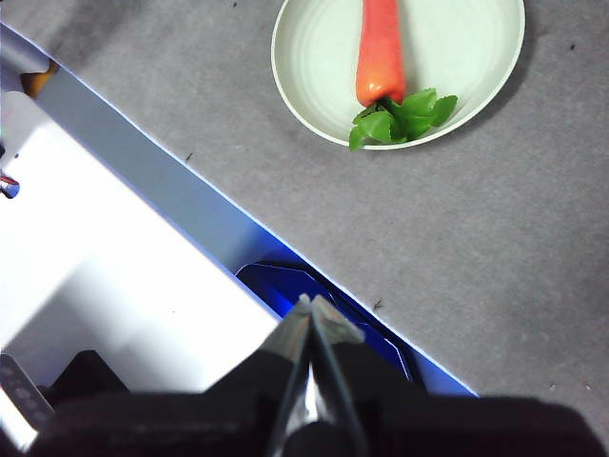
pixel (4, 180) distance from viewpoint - 17.9 inches.
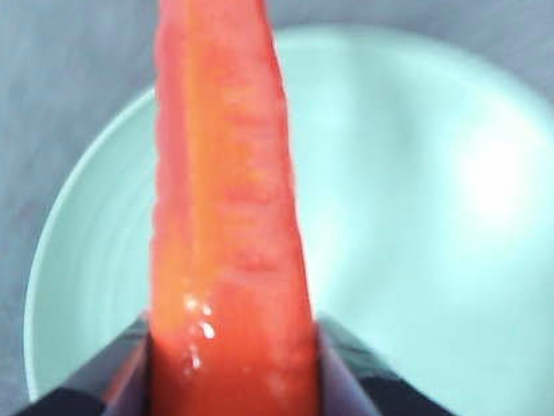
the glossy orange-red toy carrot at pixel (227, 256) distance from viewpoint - 4.4 inches.
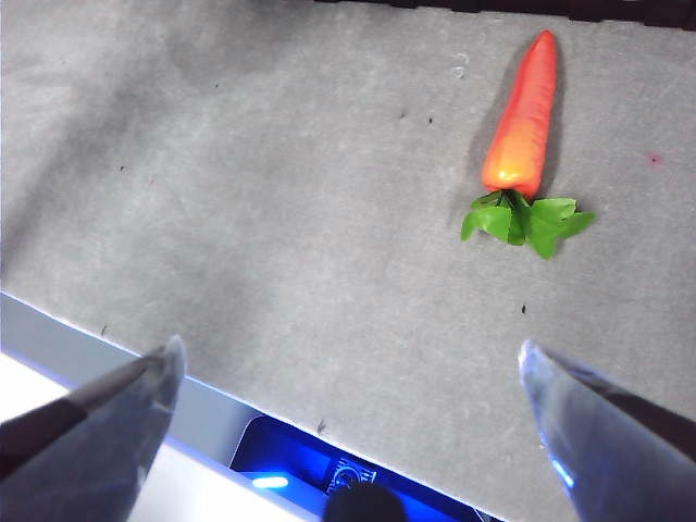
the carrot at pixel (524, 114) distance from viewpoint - 13.3 inches.
